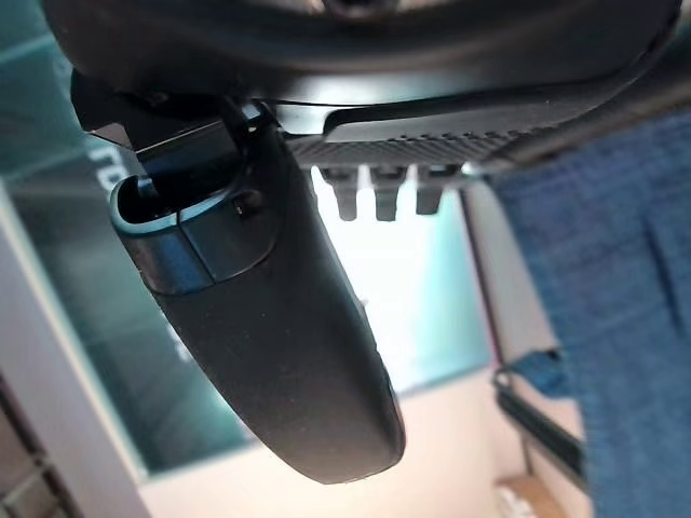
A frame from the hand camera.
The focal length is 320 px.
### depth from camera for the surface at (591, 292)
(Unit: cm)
About 25.2 cm

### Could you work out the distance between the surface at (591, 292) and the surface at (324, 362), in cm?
About 26.3 cm

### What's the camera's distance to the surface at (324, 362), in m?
About 0.072 m

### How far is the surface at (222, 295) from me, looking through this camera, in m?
About 0.063 m

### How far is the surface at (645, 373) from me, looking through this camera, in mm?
About 248 mm

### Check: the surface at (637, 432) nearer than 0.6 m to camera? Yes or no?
Yes

